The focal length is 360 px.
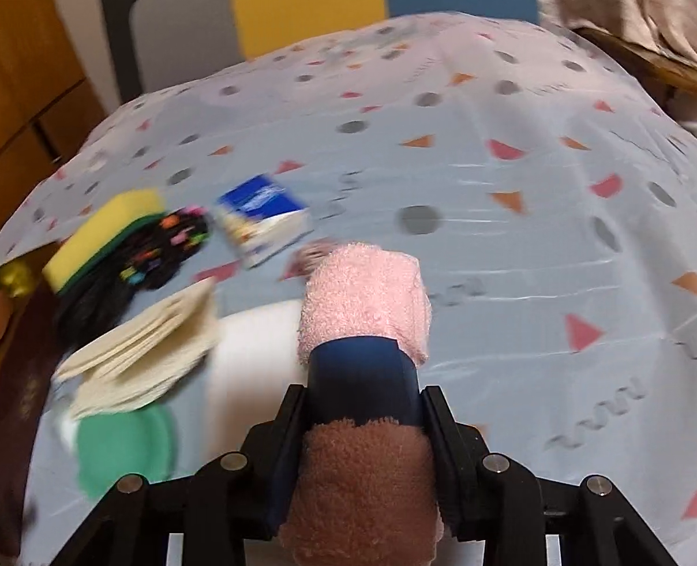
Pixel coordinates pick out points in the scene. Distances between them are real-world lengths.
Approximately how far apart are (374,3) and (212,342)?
0.851 meters

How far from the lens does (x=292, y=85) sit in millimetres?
541

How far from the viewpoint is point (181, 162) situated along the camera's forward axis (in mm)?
390

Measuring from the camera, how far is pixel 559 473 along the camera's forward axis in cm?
12.8

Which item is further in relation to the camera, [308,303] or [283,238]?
[283,238]

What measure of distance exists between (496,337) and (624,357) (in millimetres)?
81

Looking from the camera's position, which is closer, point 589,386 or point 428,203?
point 589,386

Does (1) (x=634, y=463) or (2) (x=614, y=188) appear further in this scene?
(2) (x=614, y=188)

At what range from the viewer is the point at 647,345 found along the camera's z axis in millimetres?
153

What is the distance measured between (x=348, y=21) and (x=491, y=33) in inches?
17.60

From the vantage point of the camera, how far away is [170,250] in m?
0.250

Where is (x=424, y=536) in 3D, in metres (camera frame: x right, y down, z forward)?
(0.019, 0.064, 0.072)

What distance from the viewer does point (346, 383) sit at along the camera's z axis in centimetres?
10.1

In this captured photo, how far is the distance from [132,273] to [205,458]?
14.8 cm

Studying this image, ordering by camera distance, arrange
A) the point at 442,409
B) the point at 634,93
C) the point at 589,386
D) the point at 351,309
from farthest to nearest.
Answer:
the point at 634,93
the point at 589,386
the point at 351,309
the point at 442,409

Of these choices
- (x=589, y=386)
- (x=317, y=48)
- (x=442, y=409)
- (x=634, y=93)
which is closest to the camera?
(x=442, y=409)

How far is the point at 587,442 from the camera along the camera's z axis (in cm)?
13.3

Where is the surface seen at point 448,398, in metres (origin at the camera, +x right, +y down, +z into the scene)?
(0.050, 0.058, 0.166)

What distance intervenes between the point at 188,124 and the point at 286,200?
393 millimetres

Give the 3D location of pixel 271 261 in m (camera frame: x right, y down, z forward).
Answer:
(-0.055, -0.016, 0.250)

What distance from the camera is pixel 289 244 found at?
257 mm

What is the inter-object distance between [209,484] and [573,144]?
0.359 metres

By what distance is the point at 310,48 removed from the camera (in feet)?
2.233
